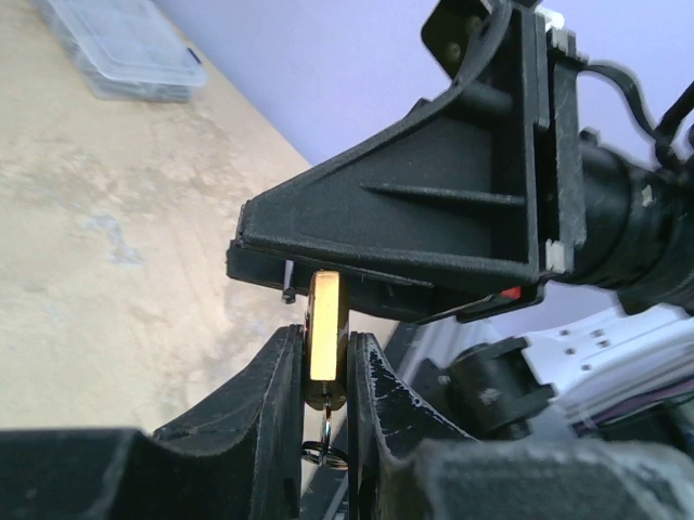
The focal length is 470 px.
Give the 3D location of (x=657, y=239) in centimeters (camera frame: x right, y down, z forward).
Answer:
(11.9, -0.8, 17.5)

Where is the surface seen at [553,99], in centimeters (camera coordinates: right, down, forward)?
(7.0, -5.4, 15.5)

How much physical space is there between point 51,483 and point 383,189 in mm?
115

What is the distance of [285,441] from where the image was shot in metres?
0.078

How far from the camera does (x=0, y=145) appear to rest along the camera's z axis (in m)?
0.391

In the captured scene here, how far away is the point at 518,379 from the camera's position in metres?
0.402

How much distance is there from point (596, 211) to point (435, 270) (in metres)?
0.077

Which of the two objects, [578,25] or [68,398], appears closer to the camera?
[68,398]

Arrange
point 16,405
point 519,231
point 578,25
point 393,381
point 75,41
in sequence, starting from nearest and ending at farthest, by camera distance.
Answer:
point 393,381 → point 519,231 → point 16,405 → point 75,41 → point 578,25

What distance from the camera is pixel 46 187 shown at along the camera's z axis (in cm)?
39.5

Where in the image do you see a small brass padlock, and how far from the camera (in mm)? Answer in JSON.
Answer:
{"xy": [325, 309], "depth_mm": 126}

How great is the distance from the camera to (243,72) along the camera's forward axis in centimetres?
73.0

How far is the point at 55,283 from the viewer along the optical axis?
0.353 m

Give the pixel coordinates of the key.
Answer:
[328, 420]

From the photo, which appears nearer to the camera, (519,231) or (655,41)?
(519,231)

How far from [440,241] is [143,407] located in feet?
0.950

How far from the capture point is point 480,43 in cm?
16.1

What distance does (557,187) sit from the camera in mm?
145

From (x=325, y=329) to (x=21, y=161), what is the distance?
395 millimetres
